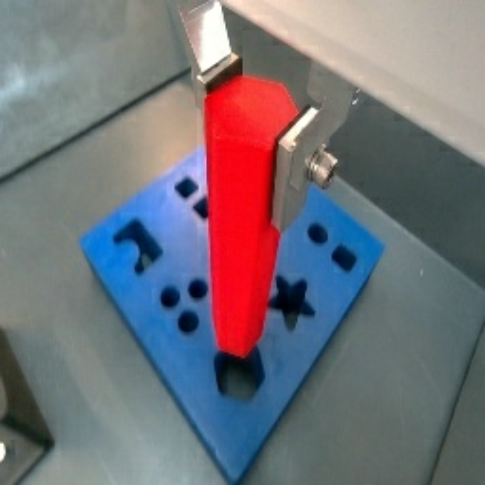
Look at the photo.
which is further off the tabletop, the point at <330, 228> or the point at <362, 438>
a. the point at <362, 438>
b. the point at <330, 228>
b.

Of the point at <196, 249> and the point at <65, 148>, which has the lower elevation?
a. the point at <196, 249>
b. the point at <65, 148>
b.

